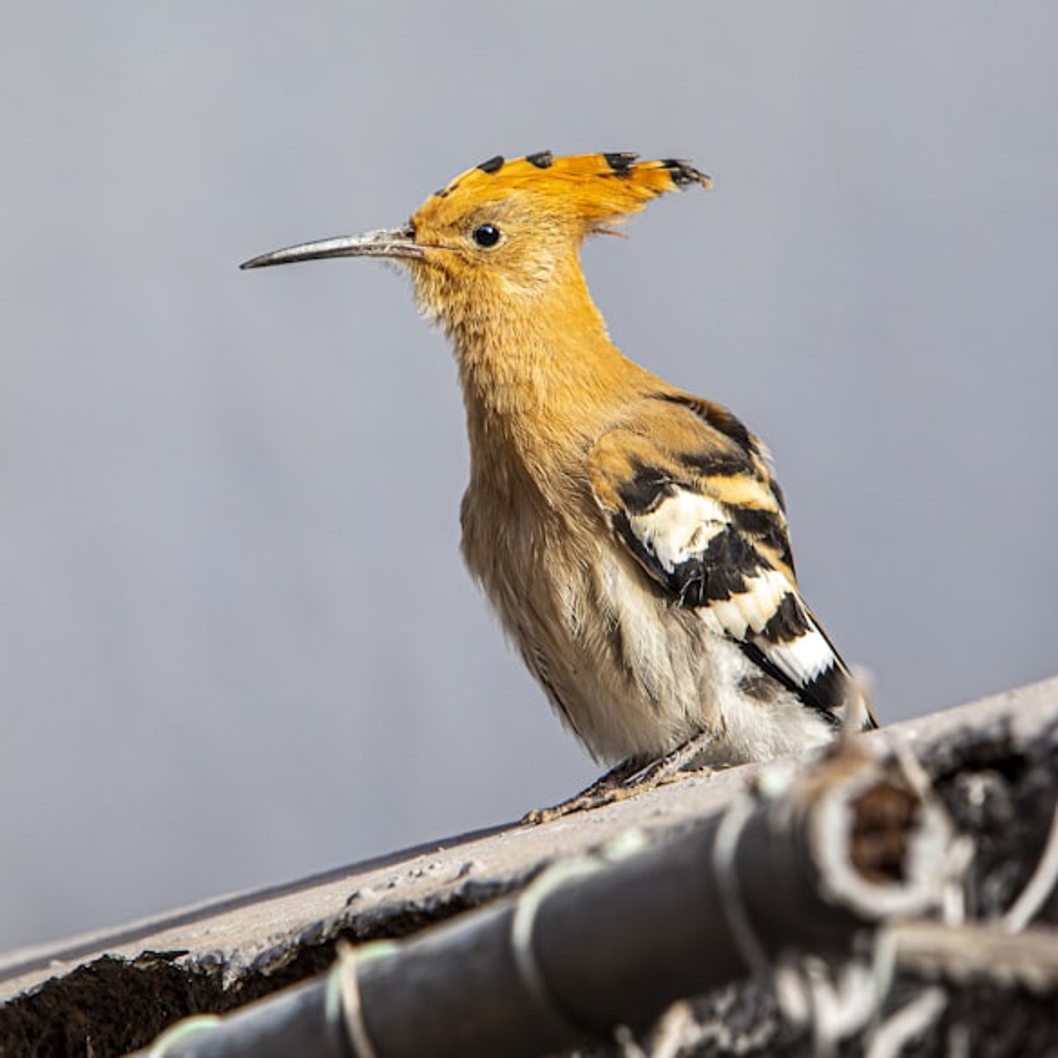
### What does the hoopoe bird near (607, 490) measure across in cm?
8.2 centimeters

